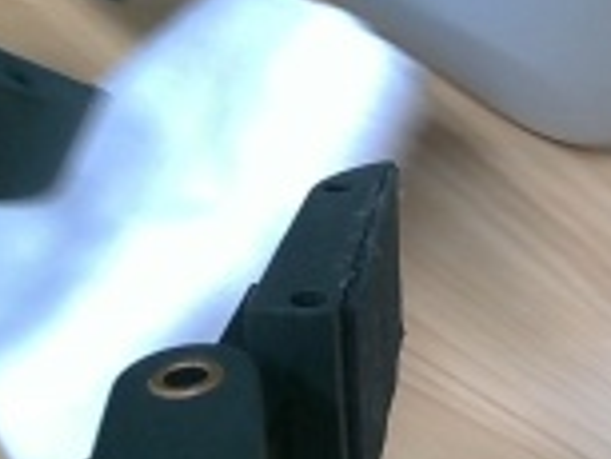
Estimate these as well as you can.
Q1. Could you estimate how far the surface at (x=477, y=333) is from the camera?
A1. 17.0 cm.

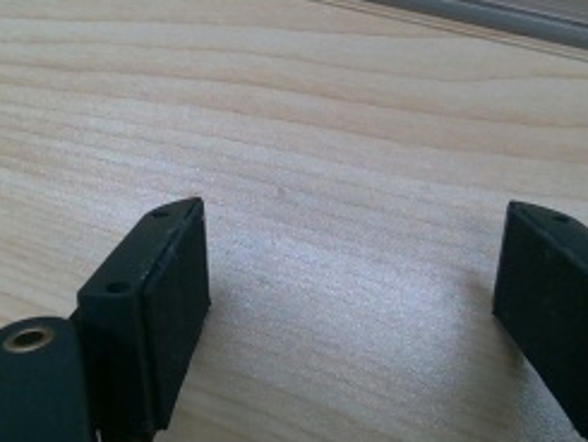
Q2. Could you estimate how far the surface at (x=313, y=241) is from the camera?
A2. 11.9 cm.

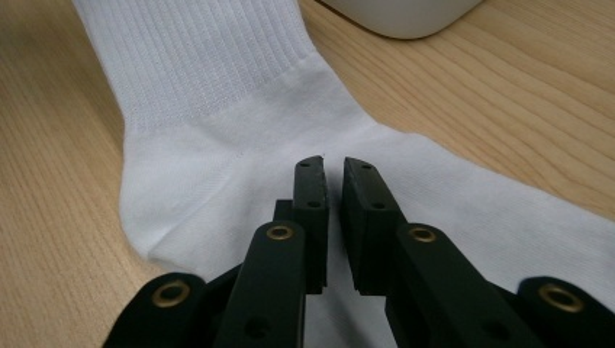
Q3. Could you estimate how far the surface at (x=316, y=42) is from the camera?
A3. 15.9 cm.

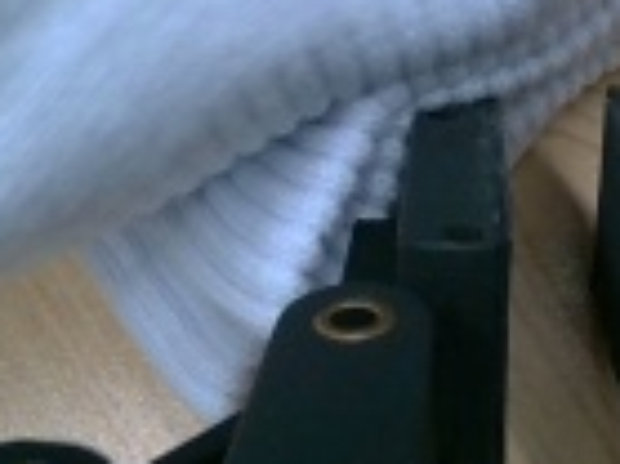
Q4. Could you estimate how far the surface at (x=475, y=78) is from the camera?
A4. 9.1 cm.

